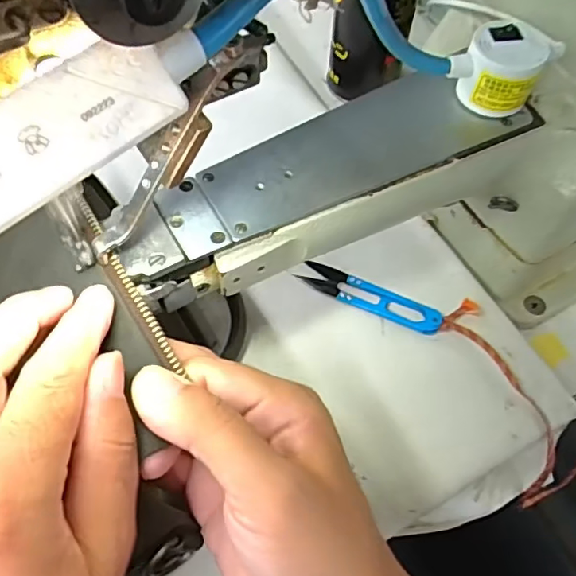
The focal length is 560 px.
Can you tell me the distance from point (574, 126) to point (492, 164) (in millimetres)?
47

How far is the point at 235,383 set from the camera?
0.724 feet

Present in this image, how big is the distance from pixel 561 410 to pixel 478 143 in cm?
18.0

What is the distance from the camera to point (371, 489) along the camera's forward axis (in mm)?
326

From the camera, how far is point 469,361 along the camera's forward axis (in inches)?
14.04

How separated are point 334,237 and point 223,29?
14.0 centimetres

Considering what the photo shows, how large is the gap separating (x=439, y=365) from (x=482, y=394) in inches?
1.21

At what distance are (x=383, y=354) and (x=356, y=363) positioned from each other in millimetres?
18

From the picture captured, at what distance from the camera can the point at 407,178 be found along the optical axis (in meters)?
0.27

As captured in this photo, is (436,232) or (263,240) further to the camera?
(436,232)

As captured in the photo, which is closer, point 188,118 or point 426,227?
point 188,118

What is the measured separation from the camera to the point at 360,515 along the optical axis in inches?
8.01

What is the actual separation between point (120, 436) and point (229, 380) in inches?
1.89

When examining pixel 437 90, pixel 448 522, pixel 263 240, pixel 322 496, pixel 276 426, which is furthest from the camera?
pixel 448 522

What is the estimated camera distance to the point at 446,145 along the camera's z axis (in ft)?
0.90

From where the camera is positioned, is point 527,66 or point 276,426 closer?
point 276,426

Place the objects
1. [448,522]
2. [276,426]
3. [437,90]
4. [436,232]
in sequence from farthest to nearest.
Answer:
[436,232]
[448,522]
[437,90]
[276,426]

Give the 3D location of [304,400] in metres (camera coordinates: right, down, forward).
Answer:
(0.007, 0.045, 0.224)

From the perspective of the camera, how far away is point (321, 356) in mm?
365

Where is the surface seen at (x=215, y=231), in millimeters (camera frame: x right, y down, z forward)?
(-32, -25, 245)

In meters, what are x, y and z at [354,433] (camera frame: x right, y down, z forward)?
(0.041, 0.089, 0.341)

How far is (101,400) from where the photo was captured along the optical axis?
0.19 meters

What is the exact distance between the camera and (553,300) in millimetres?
400
